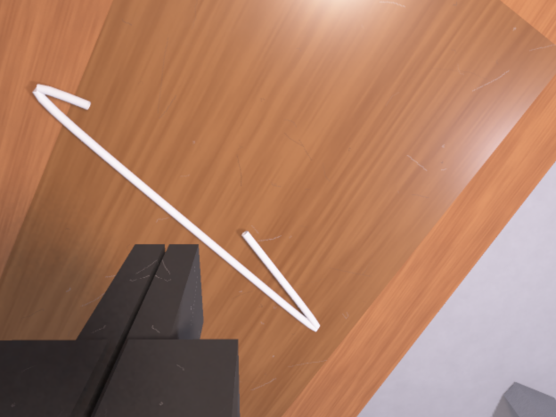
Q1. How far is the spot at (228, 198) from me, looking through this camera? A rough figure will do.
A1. 0.34 meters

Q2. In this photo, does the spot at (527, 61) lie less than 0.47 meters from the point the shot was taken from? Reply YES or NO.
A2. YES

